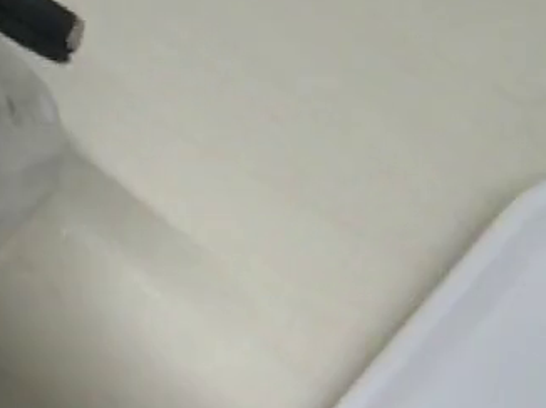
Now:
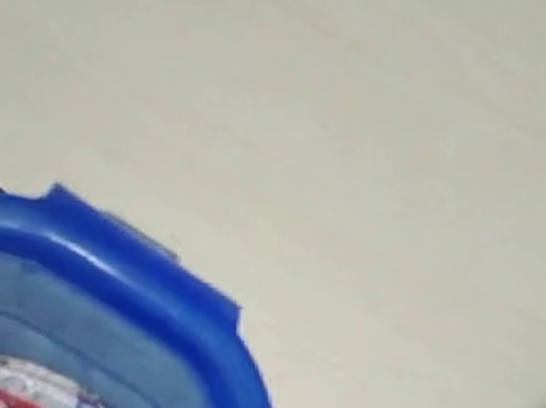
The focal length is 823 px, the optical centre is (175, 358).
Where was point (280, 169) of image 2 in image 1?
out of view
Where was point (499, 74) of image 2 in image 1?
out of view
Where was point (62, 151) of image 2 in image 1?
out of view
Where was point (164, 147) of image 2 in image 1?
out of view
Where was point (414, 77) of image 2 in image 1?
out of view
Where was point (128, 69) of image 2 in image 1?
out of view
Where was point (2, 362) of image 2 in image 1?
out of view
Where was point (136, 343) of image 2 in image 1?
out of view
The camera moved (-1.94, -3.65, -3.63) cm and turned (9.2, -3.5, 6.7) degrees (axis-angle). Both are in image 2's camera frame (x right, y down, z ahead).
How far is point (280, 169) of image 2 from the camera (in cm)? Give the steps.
Match in image 1: out of view, so can't triangulate
Estimated depth ≈ 31.0 cm
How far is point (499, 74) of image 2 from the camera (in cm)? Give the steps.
Match in image 1: out of view, so can't triangulate
Estimated depth ≈ 31.1 cm
